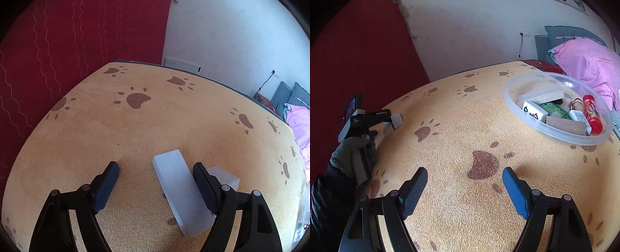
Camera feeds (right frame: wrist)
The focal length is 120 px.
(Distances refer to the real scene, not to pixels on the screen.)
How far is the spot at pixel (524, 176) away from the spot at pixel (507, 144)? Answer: 52 millimeters
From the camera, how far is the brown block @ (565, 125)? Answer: 110 millimeters
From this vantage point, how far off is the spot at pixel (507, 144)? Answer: 157 millimeters
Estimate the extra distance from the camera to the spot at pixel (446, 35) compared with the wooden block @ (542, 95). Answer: 900 millimeters
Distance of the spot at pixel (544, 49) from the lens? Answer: 948 millimeters
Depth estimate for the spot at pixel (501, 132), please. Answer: 175 millimeters
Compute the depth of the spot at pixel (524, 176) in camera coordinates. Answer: 119 millimeters
